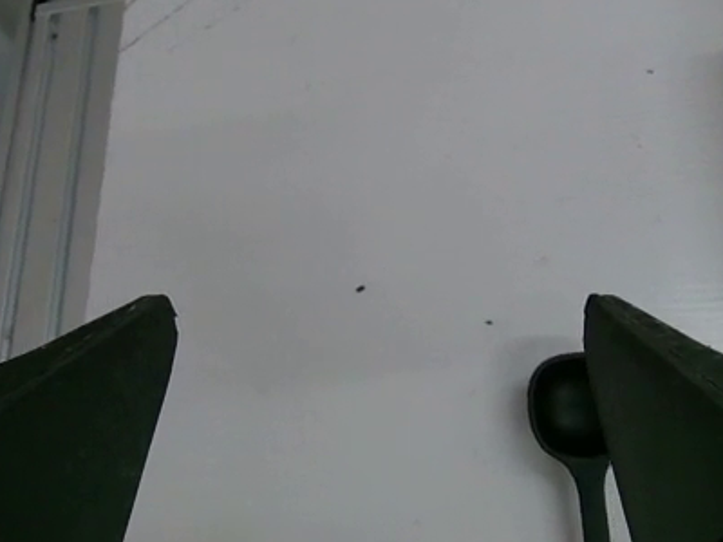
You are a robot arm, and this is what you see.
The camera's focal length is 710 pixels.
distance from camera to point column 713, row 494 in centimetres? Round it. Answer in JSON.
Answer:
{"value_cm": 8}
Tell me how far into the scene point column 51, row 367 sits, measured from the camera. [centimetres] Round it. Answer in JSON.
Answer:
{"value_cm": 11}
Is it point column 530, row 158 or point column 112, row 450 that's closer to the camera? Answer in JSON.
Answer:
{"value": "point column 112, row 450"}
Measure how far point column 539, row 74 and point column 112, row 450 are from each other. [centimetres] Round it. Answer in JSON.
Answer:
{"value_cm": 33}
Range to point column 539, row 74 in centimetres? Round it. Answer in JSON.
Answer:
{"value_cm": 38}
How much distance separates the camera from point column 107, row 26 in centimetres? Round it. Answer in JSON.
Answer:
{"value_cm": 47}
